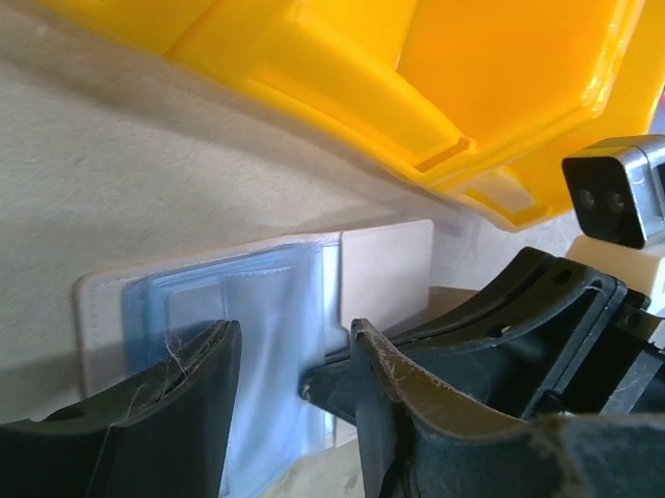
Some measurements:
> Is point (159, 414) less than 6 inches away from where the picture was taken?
Yep
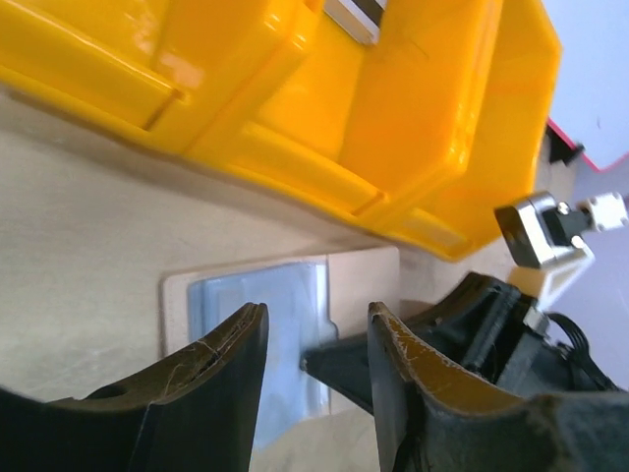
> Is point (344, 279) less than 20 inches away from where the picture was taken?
Yep
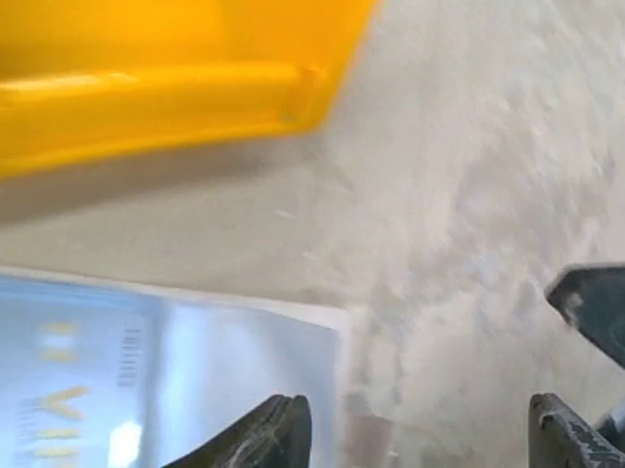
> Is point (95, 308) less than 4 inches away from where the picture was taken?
Nope
